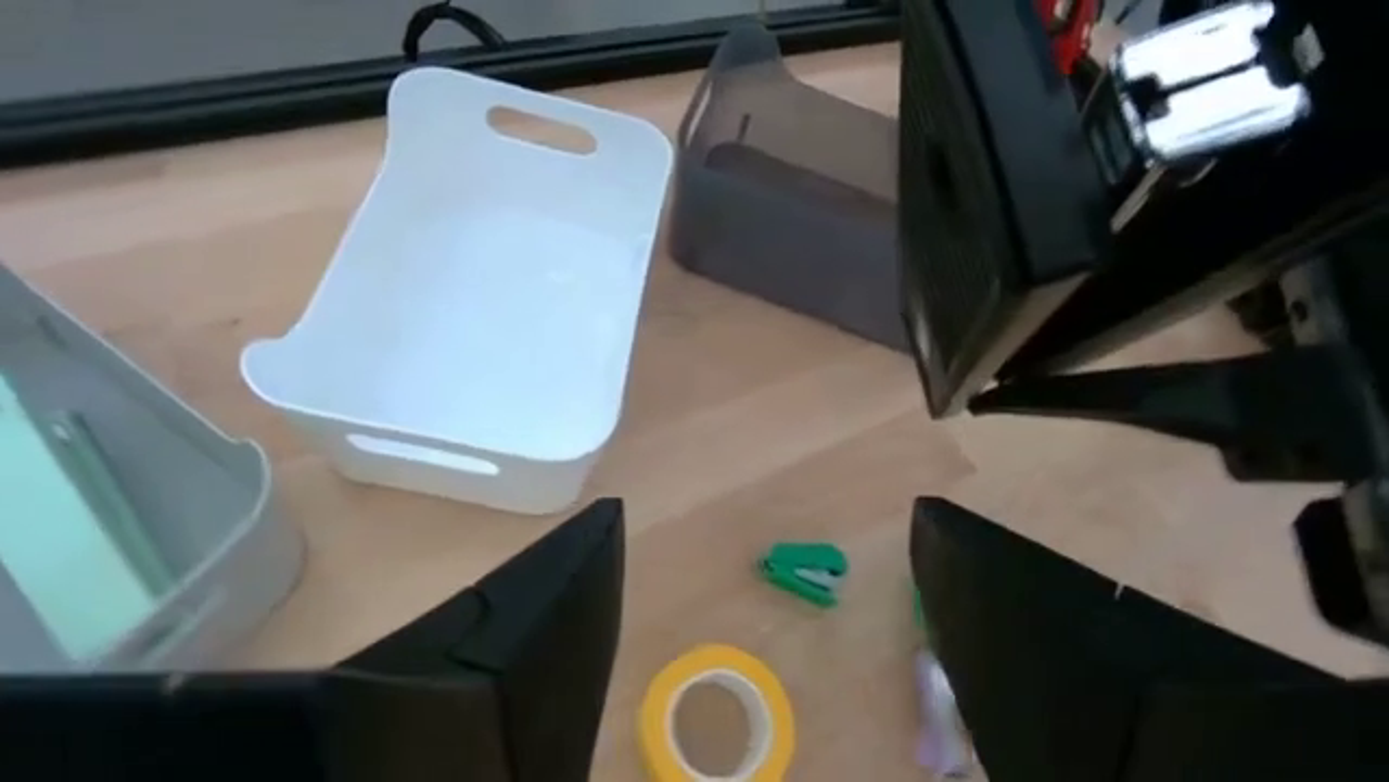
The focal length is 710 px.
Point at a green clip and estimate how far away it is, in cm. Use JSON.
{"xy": [801, 570], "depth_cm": 32.8}
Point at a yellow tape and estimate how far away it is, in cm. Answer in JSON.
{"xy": [704, 713], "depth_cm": 29.9}
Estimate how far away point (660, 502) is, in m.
0.34
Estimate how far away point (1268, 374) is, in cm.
15.6
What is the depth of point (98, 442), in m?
0.29
